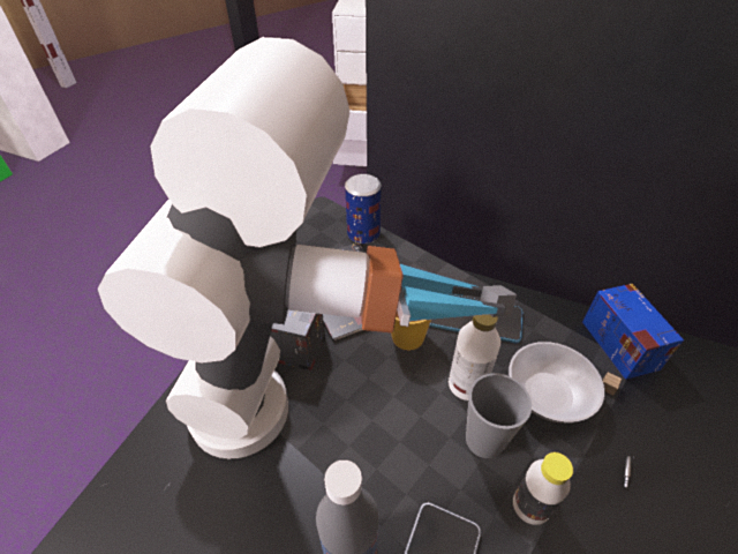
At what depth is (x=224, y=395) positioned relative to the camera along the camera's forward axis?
551mm

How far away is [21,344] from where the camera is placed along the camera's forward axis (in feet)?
5.075

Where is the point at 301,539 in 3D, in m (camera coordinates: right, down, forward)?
(-0.081, 0.314, 0.567)

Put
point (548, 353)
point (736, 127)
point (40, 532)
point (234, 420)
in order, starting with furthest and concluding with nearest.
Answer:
point (40, 532), point (736, 127), point (548, 353), point (234, 420)

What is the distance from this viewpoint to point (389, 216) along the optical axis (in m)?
1.350

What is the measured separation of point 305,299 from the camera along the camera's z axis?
371 millimetres

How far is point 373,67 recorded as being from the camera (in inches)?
42.15

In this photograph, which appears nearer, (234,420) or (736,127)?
(234,420)

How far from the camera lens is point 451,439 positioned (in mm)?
653

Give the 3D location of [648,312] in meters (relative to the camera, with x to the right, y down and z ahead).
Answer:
(0.418, 0.053, 0.709)

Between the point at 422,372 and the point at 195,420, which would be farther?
the point at 422,372

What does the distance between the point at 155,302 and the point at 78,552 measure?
424 mm

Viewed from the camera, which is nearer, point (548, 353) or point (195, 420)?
point (195, 420)

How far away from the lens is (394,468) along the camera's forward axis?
2.054 ft

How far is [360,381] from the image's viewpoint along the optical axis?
28.25 inches

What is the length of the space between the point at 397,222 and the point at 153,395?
88.6cm

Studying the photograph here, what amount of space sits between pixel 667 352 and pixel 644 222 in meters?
0.472

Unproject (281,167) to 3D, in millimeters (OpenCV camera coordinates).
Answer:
(-53, -66, 288)

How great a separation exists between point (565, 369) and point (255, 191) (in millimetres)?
584

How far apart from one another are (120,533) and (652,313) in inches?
30.61

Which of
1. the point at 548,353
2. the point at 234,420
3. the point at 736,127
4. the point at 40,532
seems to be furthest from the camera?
the point at 40,532

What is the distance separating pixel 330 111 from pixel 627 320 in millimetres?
575

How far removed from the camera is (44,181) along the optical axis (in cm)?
219.0
